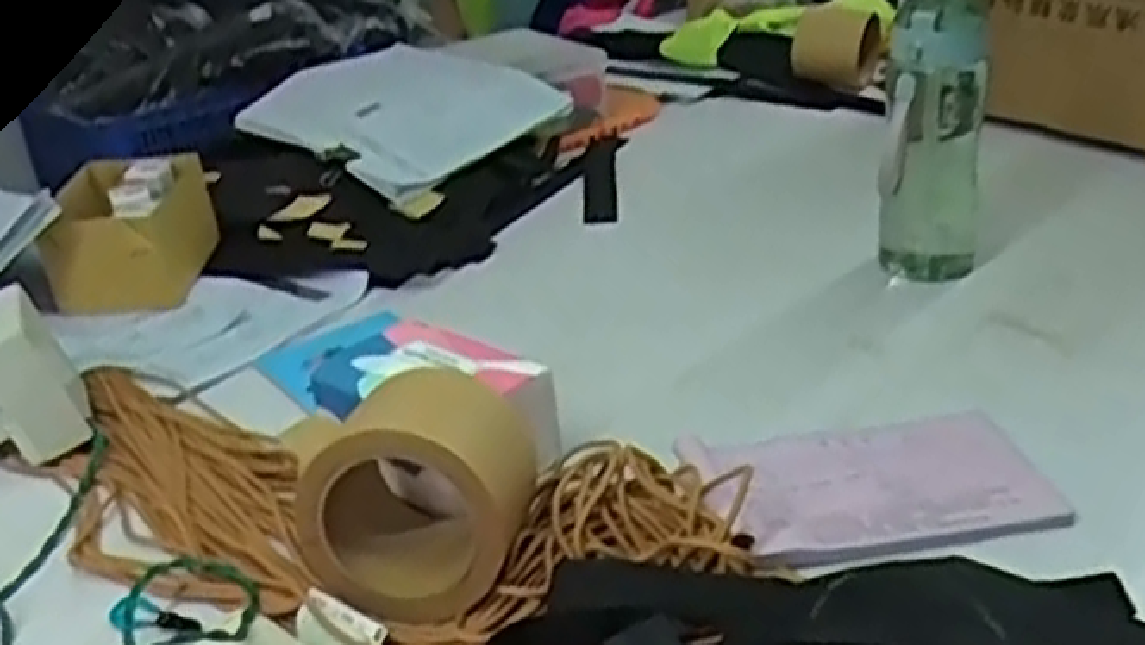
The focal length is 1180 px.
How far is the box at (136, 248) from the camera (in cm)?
98.4
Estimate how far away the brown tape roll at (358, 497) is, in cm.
60.2
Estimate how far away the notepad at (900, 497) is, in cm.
66.9
